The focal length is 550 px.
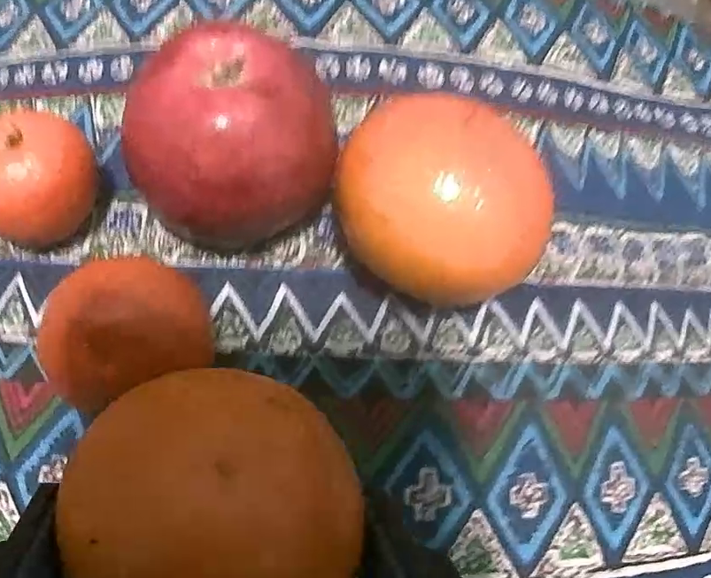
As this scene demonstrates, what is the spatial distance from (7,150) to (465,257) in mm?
136

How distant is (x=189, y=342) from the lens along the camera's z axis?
0.419 feet

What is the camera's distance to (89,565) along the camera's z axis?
0.252 feet

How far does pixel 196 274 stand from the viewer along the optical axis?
17.4 centimetres

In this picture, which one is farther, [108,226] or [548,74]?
[548,74]

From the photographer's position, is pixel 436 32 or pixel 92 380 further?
pixel 436 32

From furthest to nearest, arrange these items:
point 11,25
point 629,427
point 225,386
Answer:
point 11,25, point 629,427, point 225,386

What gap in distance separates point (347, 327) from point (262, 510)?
95mm

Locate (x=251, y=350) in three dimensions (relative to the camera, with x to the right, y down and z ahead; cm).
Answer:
(-3.2, 1.9, 16.6)

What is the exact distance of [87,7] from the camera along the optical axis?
20.9cm

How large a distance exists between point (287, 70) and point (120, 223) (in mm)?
80

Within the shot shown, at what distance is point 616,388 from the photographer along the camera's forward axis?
0.178m

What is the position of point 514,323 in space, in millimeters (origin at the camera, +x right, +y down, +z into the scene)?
(55, 10, 182)

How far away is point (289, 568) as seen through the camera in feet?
0.264

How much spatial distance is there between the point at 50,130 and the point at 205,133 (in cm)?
5.4

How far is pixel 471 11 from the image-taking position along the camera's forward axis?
0.233 meters

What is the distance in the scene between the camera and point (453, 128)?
149mm

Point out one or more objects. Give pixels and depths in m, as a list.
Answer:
- large orange [211, 522]: 0.079 m
- small tangerine [122, 327]: 0.121 m
